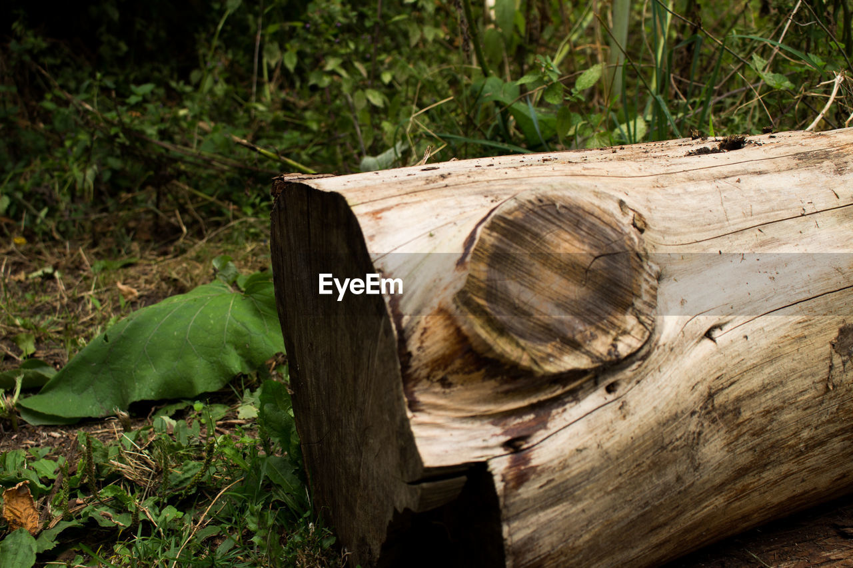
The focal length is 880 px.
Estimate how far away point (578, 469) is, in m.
0.559
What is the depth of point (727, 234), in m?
0.650
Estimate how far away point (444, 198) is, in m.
0.585
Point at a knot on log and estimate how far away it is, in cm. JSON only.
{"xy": [558, 285], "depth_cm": 56.4}
